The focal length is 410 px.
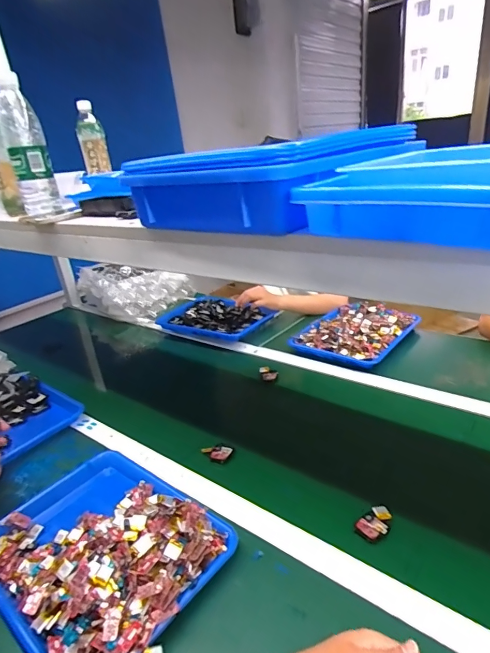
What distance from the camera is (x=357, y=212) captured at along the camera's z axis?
0.326 meters

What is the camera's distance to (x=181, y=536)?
53.6 cm

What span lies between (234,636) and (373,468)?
0.883 m

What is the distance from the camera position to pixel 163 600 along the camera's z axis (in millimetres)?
455

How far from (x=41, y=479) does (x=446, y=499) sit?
106.2cm

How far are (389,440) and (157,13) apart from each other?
93.73 inches

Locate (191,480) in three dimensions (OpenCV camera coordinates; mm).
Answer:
(-116, 336, 875)

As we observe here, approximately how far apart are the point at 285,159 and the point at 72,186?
724 millimetres

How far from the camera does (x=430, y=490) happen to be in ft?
3.831

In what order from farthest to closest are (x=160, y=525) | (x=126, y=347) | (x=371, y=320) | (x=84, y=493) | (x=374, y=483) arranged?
(x=126, y=347) > (x=374, y=483) > (x=371, y=320) > (x=84, y=493) > (x=160, y=525)

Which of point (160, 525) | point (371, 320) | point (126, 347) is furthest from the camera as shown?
point (126, 347)

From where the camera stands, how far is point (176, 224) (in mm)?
505

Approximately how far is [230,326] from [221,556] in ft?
2.287

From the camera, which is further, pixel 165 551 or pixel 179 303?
pixel 179 303

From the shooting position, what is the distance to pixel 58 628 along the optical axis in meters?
0.456

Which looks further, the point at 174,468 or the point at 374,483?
the point at 374,483

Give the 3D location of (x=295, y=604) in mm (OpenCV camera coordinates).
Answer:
(64, 355, 505)

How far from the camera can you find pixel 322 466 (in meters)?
1.313

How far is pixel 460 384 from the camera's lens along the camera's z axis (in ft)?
2.601

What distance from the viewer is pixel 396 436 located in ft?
4.056

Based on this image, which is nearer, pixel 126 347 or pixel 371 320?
pixel 371 320

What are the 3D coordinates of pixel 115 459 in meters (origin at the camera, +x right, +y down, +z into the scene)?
(-0.229, 0.236, 0.718)

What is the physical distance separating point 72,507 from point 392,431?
3.077 feet
